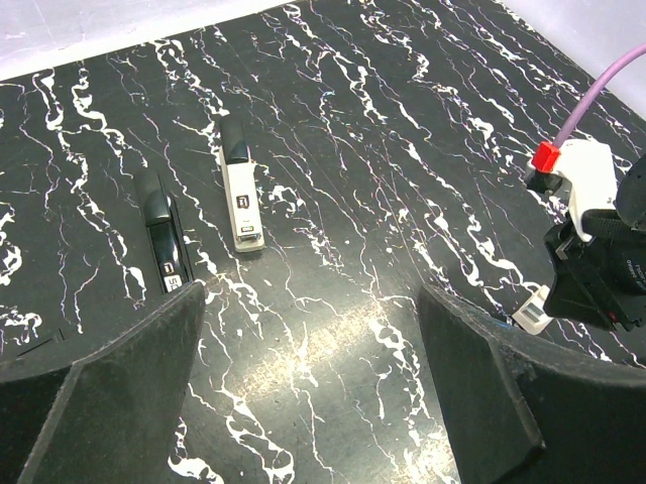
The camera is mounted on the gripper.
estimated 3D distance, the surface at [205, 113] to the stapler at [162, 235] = 21 cm
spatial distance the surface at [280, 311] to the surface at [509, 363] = 34 cm
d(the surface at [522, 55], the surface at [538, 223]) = 34 cm
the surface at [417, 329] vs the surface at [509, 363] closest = The surface at [509, 363]
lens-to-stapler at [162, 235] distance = 38 cm
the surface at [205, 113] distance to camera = 52 cm
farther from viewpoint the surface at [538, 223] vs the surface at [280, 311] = The surface at [538, 223]
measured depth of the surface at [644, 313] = 31 cm
